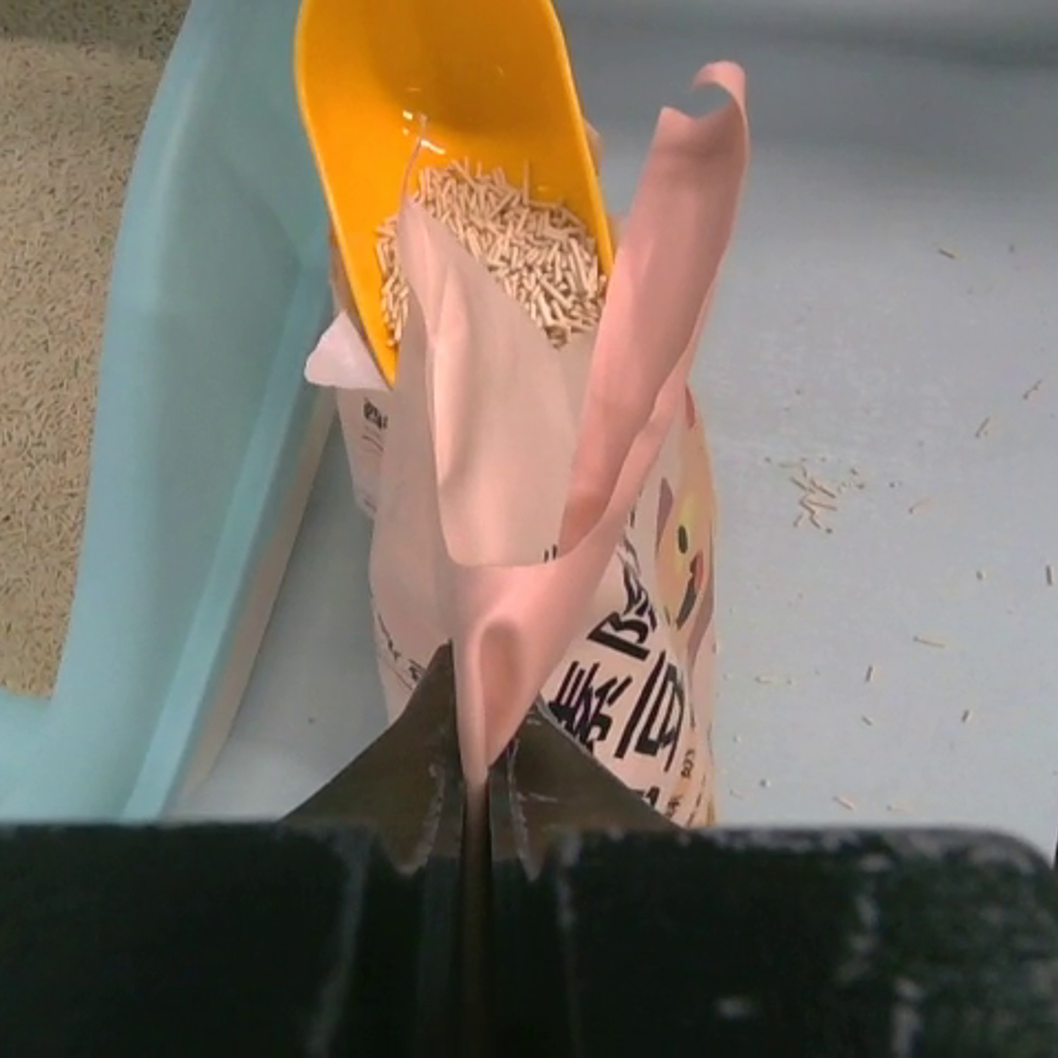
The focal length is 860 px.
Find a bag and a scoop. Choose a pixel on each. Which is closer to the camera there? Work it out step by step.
Bag: at (534, 479), depth ≈ 11.3 cm
Scoop: at (466, 78), depth ≈ 17.4 cm
Depths: 11.3 < 17.4
Answer: bag
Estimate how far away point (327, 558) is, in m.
0.406
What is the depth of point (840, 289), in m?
0.375
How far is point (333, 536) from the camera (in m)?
0.406
